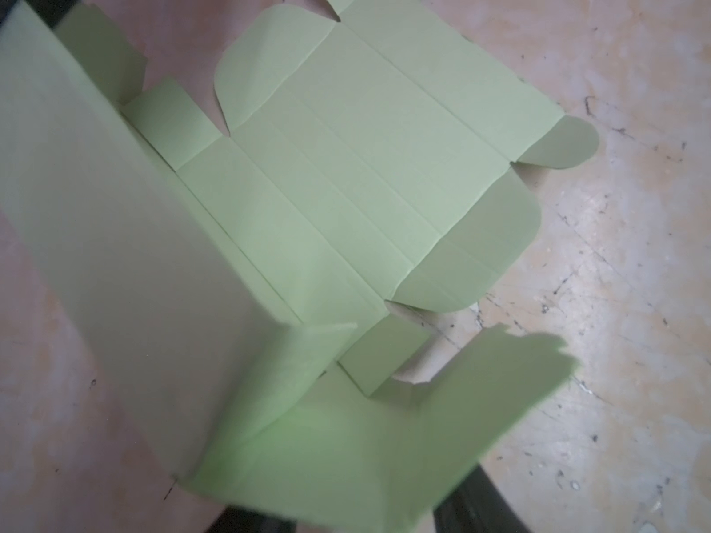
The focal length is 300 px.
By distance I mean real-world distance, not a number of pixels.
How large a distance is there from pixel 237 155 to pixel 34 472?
0.670 ft

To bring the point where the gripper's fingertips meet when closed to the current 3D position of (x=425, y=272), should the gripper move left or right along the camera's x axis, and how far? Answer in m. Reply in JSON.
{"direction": "right", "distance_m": 0.035}

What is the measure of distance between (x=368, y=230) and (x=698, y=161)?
0.180m

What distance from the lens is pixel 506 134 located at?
0.168m

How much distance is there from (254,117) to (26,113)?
131 mm

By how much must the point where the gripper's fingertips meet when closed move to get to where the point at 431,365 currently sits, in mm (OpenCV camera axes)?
(37, -2, 60)

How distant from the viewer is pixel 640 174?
0.512 ft

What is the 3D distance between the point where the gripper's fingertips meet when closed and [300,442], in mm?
22

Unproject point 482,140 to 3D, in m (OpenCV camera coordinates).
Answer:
(0.073, -0.067, 0.168)

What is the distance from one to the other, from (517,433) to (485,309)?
57mm

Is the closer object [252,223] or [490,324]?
[490,324]

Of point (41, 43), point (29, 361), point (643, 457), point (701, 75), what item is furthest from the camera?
point (29, 361)

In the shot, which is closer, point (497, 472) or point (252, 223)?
point (497, 472)

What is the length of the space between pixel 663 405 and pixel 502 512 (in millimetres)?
141

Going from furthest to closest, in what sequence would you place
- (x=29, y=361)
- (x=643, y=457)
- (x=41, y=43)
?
(x=29, y=361)
(x=643, y=457)
(x=41, y=43)

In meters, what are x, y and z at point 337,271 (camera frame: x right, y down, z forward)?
(-0.009, 0.002, 0.167)

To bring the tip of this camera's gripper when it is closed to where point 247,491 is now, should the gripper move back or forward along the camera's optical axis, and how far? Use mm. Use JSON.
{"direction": "back", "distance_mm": 30}

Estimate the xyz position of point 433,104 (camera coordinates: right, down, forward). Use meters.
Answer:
(0.046, -0.089, 0.175)

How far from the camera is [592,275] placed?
5.97 inches

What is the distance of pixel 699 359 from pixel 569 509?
9.2 cm

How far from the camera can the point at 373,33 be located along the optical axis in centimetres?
18.9

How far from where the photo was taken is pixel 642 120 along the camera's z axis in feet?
0.527

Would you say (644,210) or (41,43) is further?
(644,210)

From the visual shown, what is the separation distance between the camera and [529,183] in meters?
0.163

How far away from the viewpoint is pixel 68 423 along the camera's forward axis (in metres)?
0.180

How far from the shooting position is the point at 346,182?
17.5 centimetres

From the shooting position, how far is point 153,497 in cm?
16.6
